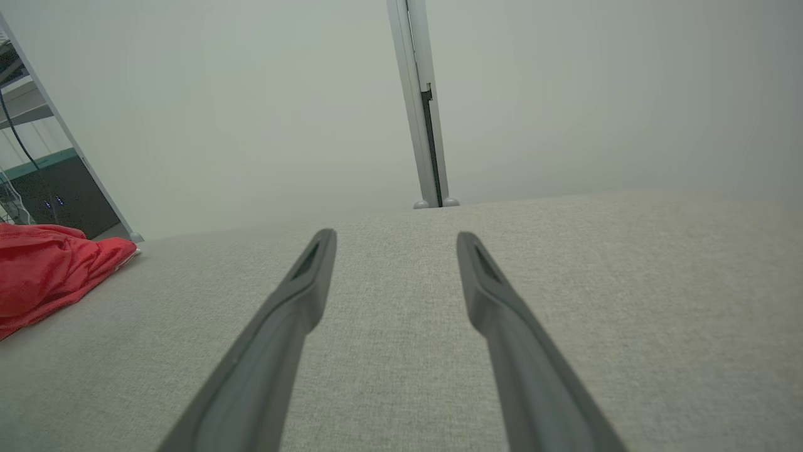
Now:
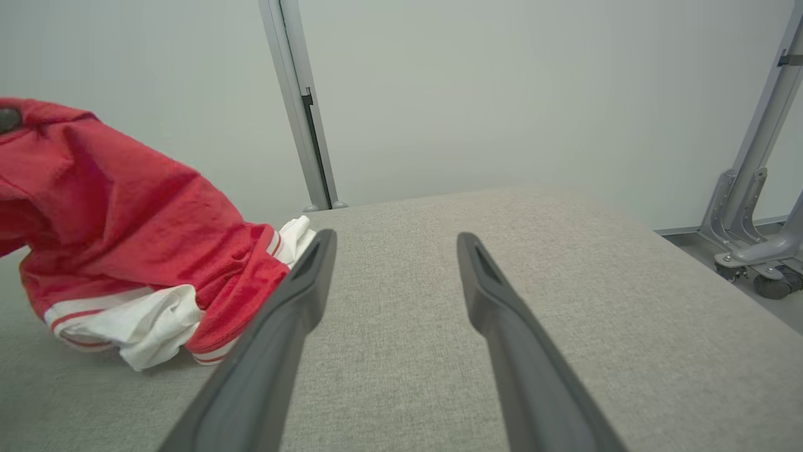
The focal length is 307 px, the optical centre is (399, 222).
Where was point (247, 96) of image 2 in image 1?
[371, 95]
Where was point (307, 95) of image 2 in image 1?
[427, 91]
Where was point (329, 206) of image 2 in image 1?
[439, 202]
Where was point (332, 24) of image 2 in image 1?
[458, 17]
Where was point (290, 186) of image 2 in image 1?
[403, 182]
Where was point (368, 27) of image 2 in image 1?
[496, 15]
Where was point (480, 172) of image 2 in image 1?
[612, 168]
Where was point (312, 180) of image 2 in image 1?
[424, 176]
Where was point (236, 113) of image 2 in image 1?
[359, 112]
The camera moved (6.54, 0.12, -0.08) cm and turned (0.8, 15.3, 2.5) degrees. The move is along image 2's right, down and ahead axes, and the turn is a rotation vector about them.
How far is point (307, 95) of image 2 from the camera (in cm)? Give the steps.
Match in image 1: (427, 91)
Lens distortion: small
Corrected for the turn = (427, 91) rotated by (-0.8, -15.3, -2.5) degrees = (339, 95)
Parallax in x = 339 - 307 = 32 px
Pixels from centre = 339 - 399 = -60 px
Depth = (focal length * move right - pixels from centre * move ahead) / parallax = (307 * 6.54 - (-60) * (-0.08)) / 32 = (2007.78 - 4.8) / 32 = 2002.98 / 32 = 62.6 cm
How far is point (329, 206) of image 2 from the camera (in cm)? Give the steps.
Match in image 1: (439, 202)
Lens distortion: small
Corrected for the turn = (439, 202) rotated by (-0.8, -15.3, -2.5) degrees = (356, 206)
Parallax in x = 356 - 329 = 27 px
Pixels from centre = 356 - 399 = -43 px
Depth = (focal length * move right - pixels from centre * move ahead) / parallax = (307 * 6.54 - (-43) * (-0.08)) / 27 = (2007.78 - 3.44) / 27 = 2004.34 / 27 = 74.2 cm
